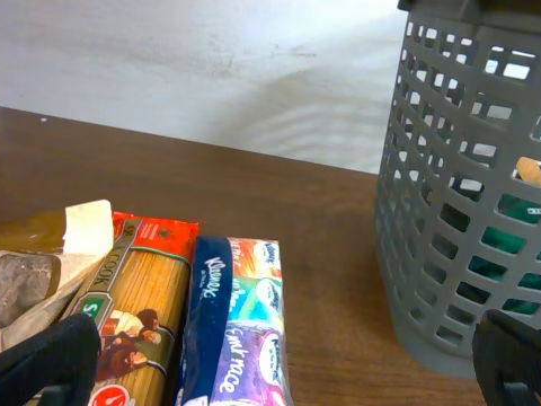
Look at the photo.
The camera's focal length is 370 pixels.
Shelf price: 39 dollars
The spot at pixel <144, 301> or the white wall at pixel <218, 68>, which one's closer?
The spot at pixel <144, 301>
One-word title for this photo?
Groceries
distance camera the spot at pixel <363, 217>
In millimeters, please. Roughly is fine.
498 mm
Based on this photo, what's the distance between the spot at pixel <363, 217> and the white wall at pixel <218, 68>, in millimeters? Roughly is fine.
323 mm
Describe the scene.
Several packages, including a red-ended pack of spaghetti and a colourful Kleenex pack, lie on a dark brown wooden surface. A grey plastic basket with holes stands on the right, and a pale wall is behind. Black gripper tips show at the lower left and right edges.
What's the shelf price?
The shelf price is 39 dollars.
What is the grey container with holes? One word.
Basket
